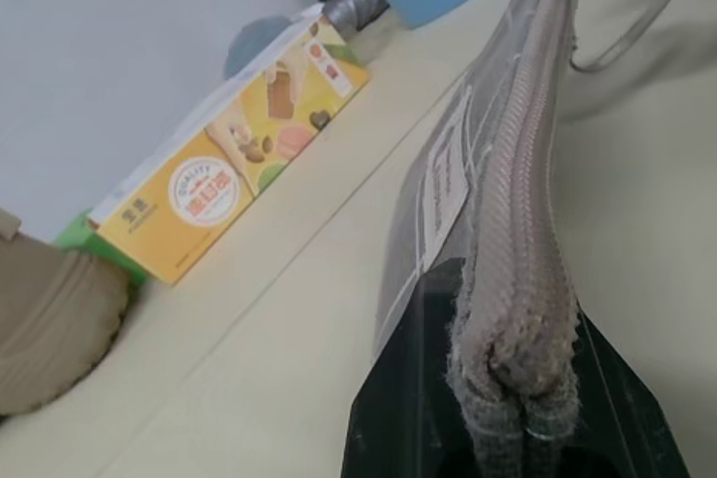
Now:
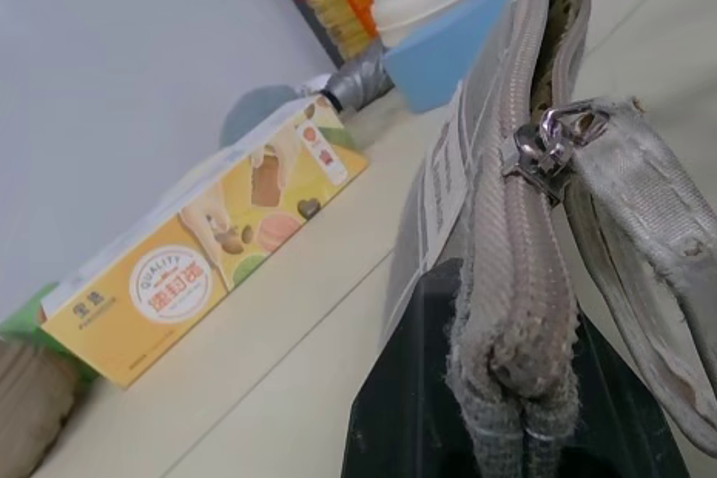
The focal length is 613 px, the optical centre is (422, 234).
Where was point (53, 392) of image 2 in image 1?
[112, 290]
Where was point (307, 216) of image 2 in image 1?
[319, 127]
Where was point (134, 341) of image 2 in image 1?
[177, 243]
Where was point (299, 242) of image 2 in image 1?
[314, 151]
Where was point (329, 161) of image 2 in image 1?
[334, 75]
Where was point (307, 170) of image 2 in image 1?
[316, 84]
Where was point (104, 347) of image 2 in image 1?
[151, 249]
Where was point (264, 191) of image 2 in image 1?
[279, 105]
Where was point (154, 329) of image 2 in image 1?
[194, 231]
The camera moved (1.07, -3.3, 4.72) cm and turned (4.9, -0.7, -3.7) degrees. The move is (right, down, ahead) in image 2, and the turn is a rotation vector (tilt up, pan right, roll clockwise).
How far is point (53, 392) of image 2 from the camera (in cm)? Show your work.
In image 1: (112, 290)
Lens distortion: small
With the camera's turn undone = (112, 290) rotated by (-4.9, 0.7, 3.7) degrees = (114, 323)
Parallax in y = 323 - 392 = -69 px
Pixels from centre = 323 - 234 = 89 px
Depth = (focal length * move down - pixels from centre * move ahead) / parallax = (613 * (-3.3) - 89 * 4.72) / (-69) = (-2022.9 - 420.08) / (-69) = -2442.98 / (-69) = 35.4 cm
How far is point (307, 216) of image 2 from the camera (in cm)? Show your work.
In image 1: (319, 127)
Lens distortion: small
With the camera's turn undone = (319, 127) rotated by (-4.9, 0.7, 3.7) degrees = (333, 174)
Parallax in y = 174 - 216 = -42 px
Pixels from centre = 174 - 234 = -60 px
Depth = (focal length * move down - pixels from centre * move ahead) / parallax = (613 * (-3.3) - (-60) * 4.72) / (-42) = (-2022.9 - (-283.2)) / (-42) = -1739.7 / (-42) = 41.4 cm
